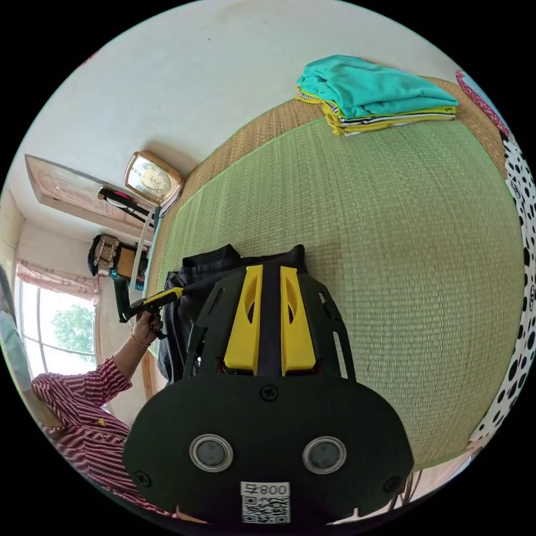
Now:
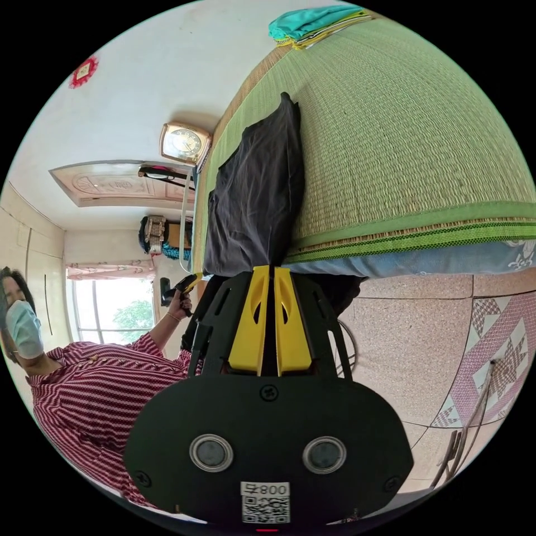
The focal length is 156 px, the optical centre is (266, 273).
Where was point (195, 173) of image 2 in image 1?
[157, 213]
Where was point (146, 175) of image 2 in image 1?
[105, 199]
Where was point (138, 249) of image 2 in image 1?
[85, 268]
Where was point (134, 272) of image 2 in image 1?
[78, 290]
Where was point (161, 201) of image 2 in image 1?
[118, 223]
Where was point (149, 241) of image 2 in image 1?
[98, 265]
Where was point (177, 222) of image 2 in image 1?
[132, 248]
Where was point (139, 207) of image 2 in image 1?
[94, 224]
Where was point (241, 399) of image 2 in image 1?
on the gripper
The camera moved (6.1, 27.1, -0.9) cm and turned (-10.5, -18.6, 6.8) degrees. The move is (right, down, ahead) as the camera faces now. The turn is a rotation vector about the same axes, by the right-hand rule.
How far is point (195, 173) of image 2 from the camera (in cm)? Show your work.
Match in image 1: (157, 213)
Lens distortion: too large to triangulate
Depth by eye ~ 96.6 cm
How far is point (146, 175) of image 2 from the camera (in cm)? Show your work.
Match in image 1: (105, 199)
Lens distortion: too large to triangulate
Depth by eye ~ 90.3 cm
